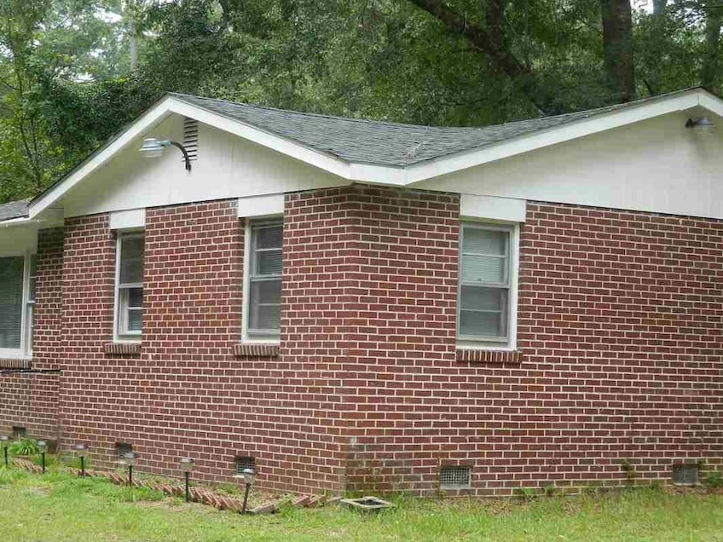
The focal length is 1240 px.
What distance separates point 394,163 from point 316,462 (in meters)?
3.16

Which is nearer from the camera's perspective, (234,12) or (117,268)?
(117,268)

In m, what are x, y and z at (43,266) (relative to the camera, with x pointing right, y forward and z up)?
(-4.69, 18.21, 0.07)

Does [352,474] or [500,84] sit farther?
[500,84]

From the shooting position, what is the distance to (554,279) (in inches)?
542

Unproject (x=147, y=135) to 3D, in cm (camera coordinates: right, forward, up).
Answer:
(-265, 1528, 169)

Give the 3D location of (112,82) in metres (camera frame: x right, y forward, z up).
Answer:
(-5.91, 29.13, 4.47)

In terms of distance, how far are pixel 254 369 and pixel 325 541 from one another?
3531 millimetres

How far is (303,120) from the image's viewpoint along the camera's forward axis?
14.7 m

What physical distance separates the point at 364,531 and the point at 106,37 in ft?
155

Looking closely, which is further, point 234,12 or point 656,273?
point 234,12

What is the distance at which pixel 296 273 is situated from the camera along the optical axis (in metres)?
13.2

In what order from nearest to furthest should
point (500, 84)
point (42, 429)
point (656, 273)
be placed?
point (656, 273), point (42, 429), point (500, 84)

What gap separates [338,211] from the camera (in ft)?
41.5

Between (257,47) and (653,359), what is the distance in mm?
13252

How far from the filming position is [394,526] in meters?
11.2

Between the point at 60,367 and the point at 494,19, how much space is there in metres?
13.1

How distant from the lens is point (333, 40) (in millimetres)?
23453

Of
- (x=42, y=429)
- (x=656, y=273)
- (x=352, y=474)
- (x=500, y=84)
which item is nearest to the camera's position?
(x=352, y=474)

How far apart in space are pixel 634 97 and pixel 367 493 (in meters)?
14.6

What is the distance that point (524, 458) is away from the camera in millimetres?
13473

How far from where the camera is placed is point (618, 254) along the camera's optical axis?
14225 millimetres

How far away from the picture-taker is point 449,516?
11.7 metres
